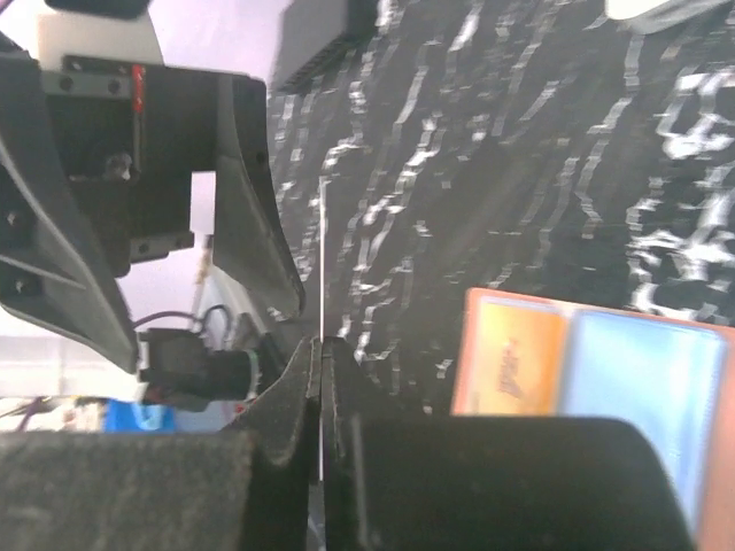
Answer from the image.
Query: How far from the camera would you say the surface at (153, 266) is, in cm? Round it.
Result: 83 cm
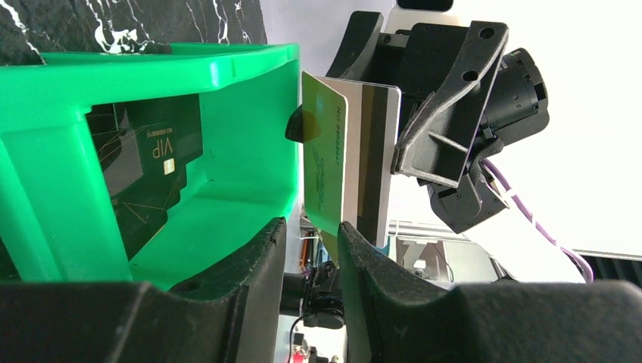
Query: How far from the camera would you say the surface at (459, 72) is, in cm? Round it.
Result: 19 cm
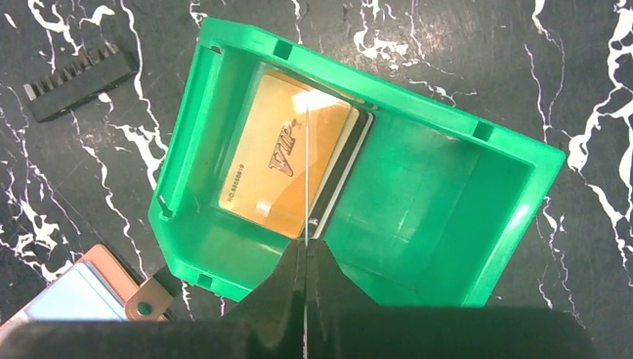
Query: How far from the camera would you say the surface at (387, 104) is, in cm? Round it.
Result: 17 cm
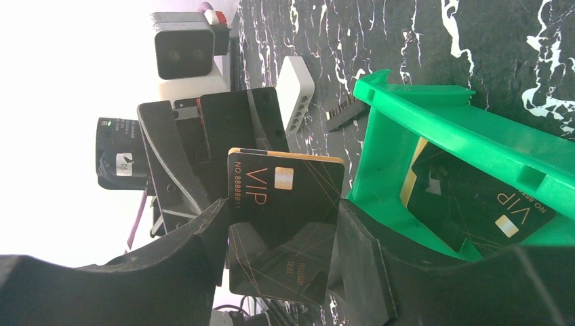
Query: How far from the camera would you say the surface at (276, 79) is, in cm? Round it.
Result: 52 cm
